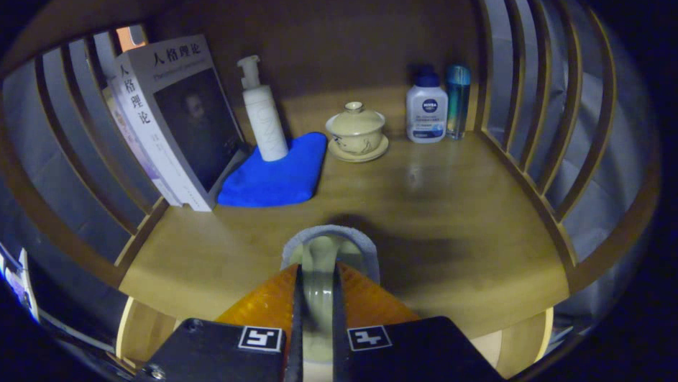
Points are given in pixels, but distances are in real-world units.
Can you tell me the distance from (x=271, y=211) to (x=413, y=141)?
248 millimetres

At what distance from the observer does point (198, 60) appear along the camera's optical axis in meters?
0.239

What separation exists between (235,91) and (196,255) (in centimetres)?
28.5

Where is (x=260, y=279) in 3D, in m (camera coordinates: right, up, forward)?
(-0.075, -0.102, 0.209)

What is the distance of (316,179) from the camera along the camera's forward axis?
30.6 centimetres

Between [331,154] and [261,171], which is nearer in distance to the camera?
[261,171]

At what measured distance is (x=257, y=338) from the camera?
0.061 metres

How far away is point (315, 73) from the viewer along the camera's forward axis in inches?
11.95

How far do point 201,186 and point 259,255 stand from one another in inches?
5.28

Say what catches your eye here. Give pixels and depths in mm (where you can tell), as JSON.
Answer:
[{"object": "white pump bottle", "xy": [262, 109], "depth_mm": 301}, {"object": "countertop", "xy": [450, 227], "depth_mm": 229}, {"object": "bright blue cloth", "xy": [277, 174], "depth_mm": 309}, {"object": "pale green glazed cup", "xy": [325, 256]}, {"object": "cream lidded cup", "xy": [356, 132], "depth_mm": 294}]

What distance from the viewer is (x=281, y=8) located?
0.221m

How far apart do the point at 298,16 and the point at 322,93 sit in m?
0.143

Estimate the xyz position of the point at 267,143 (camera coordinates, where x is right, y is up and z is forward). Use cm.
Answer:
(-10.5, 8.0, 33.1)

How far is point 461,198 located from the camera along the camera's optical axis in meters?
0.259

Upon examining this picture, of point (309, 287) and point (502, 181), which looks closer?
point (309, 287)

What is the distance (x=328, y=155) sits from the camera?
0.365 m

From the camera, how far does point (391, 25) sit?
0.240 m

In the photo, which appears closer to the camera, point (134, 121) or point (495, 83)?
point (134, 121)
